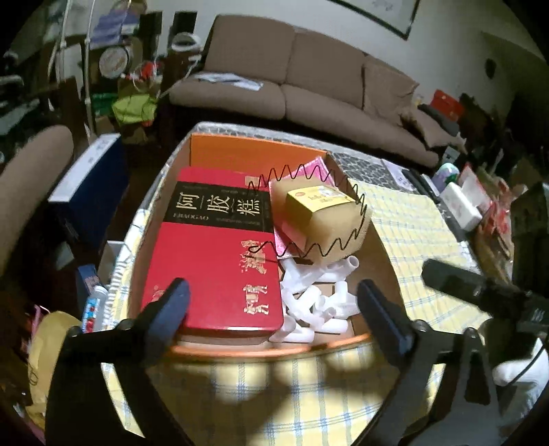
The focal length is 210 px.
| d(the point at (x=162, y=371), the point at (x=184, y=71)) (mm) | 1252 |
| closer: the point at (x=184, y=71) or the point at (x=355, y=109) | point at (x=184, y=71) |
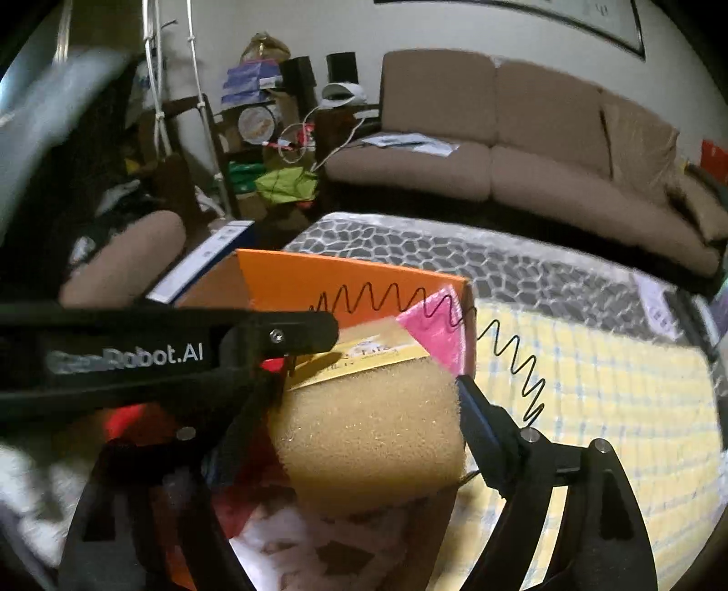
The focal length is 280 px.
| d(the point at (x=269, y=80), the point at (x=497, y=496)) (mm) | 1806 |
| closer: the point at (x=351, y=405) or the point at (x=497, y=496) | point at (x=351, y=405) |
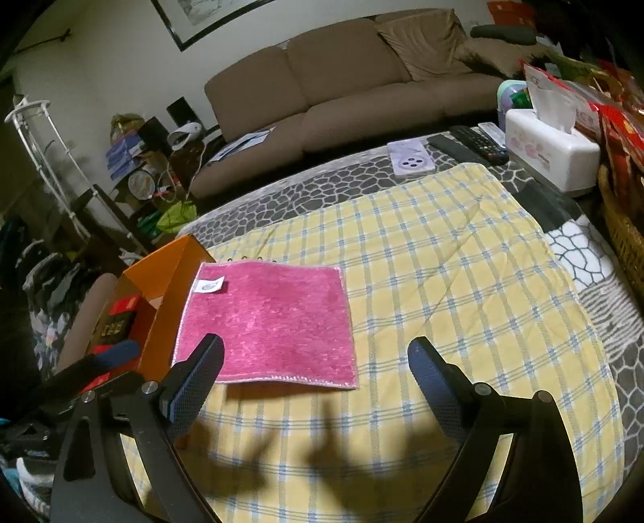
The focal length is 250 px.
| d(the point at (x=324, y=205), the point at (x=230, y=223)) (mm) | 234 |
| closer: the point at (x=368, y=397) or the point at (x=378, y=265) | point at (x=368, y=397) |
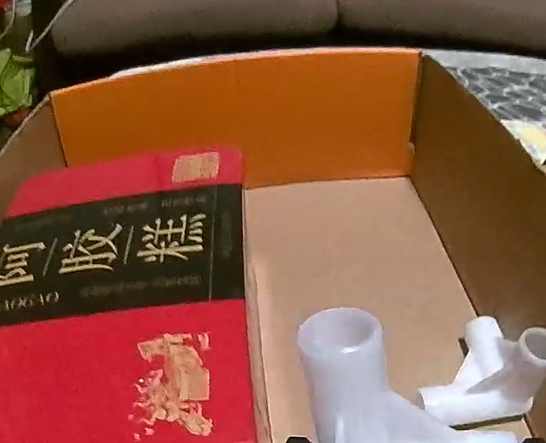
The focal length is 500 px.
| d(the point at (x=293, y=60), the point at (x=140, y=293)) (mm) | 179 |
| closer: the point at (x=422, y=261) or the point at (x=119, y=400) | point at (x=119, y=400) |
